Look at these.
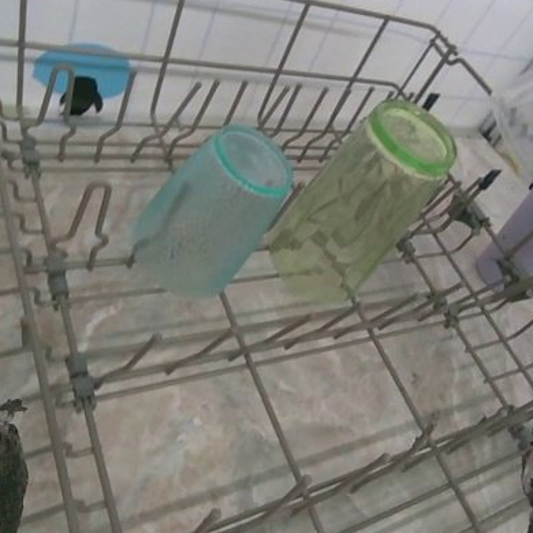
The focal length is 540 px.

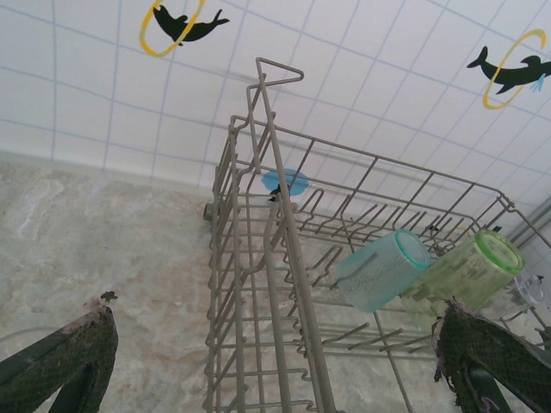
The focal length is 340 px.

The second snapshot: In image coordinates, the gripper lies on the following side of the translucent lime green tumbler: left.
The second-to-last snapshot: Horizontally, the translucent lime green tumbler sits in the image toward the right.
